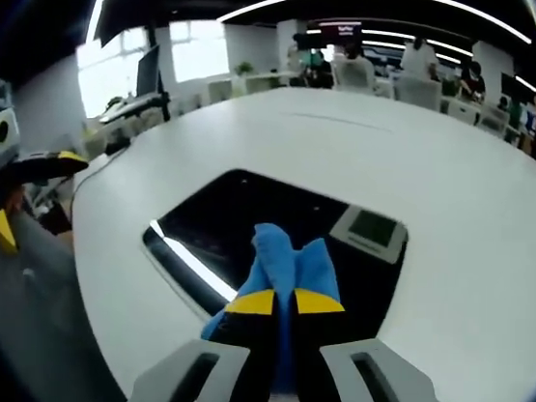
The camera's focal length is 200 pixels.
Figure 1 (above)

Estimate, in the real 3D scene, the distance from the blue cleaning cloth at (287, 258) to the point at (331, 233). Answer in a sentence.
The distance from the blue cleaning cloth at (287, 258) to the point at (331, 233) is 0.062 metres.
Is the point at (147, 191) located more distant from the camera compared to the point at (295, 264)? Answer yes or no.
Yes.
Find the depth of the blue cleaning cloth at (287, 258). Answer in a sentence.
Looking through the camera, the blue cleaning cloth at (287, 258) is about 0.121 metres away.
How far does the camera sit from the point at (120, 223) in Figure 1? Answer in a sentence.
By my estimate, the point at (120, 223) in Figure 1 is 0.213 metres from the camera.
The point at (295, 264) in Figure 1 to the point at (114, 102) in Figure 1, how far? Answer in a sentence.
The point at (295, 264) in Figure 1 and the point at (114, 102) in Figure 1 sit about 3.114 metres from each other.
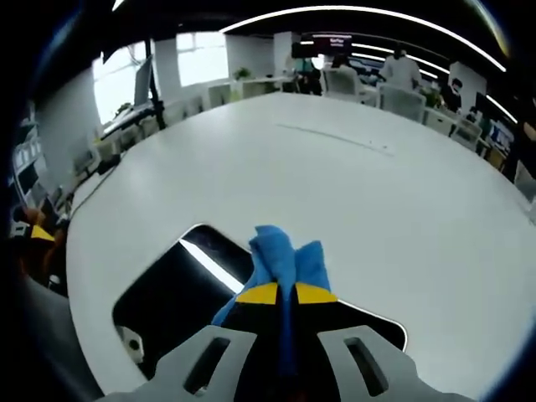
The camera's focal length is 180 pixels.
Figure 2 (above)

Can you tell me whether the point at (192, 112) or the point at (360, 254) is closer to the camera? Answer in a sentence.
Comparing how far the point at (192, 112) and the point at (360, 254) are from the camera, the nearer is the point at (360, 254).
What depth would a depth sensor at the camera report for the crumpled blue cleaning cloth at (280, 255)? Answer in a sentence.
Relative to the camera, the crumpled blue cleaning cloth at (280, 255) sits at a depth of 0.120 metres.
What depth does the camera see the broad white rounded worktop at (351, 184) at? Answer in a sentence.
In this image, the depth of the broad white rounded worktop at (351, 184) is roughly 0.228 metres.
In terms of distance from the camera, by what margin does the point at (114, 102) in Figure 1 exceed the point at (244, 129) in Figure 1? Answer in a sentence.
The range offset of the point at (114, 102) in Figure 1 beyond the point at (244, 129) in Figure 1 is 1.511 metres.
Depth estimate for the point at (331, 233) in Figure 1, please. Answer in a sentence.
Looking through the camera, the point at (331, 233) in Figure 1 is about 0.167 metres away.
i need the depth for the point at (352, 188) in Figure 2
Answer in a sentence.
The distance between the lens and the point at (352, 188) in Figure 2 is 0.222 metres.
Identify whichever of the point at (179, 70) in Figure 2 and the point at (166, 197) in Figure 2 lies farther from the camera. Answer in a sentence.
Between the point at (179, 70) in Figure 2 and the point at (166, 197) in Figure 2, the more distant from the lens is the point at (179, 70) in Figure 2.
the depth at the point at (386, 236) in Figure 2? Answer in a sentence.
Looking through the camera, the point at (386, 236) in Figure 2 is about 0.162 metres away.
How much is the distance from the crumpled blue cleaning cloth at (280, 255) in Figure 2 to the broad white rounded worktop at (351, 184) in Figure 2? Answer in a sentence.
The straight-line distance between the crumpled blue cleaning cloth at (280, 255) in Figure 2 and the broad white rounded worktop at (351, 184) in Figure 2 is 0.161 metres.
